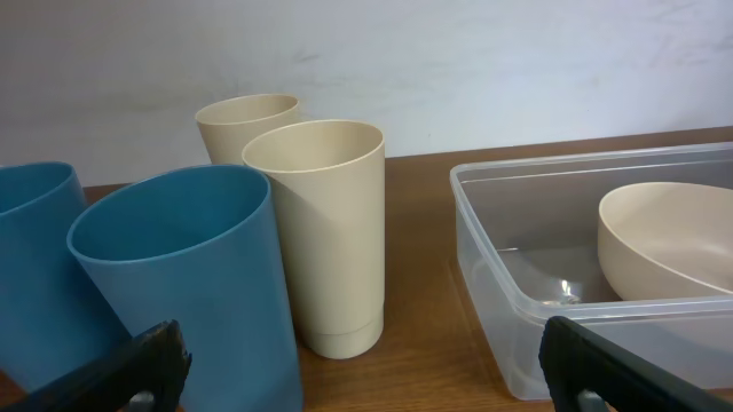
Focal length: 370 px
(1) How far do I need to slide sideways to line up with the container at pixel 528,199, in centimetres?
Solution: It comes to 15.6 cm right.
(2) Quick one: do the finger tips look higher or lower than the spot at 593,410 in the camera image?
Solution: The finger tips are higher in the camera image.
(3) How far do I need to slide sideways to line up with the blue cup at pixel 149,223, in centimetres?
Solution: It comes to 13.5 cm left.
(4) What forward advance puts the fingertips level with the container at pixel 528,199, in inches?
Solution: 10.2 in ahead.
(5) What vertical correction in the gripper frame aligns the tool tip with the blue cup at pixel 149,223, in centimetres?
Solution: It's 3.8 cm down.
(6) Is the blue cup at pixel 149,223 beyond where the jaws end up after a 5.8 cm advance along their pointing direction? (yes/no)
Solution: Yes
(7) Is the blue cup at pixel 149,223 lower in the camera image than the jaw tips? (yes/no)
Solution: No.
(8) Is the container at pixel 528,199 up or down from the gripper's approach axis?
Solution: Move the gripper down.
